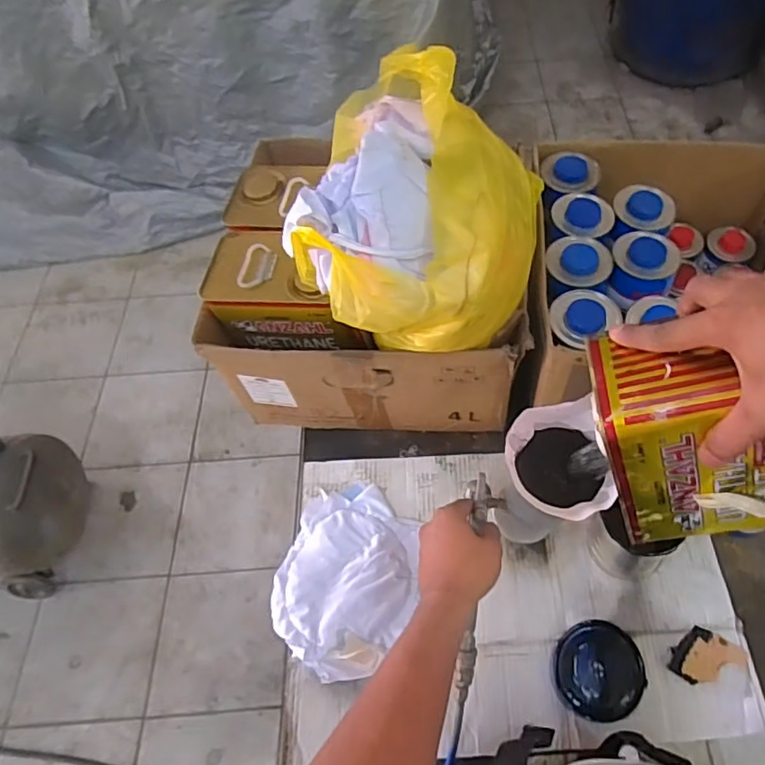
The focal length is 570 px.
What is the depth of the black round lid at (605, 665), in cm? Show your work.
Opposite edges: (599, 620), (599, 722)
Real span: about 11.7 cm
Apparent span = 722 - 620 = 102 px
Depth = focal length * real span / apparent span = 570 * 11.7 / 102 = 65.4 cm
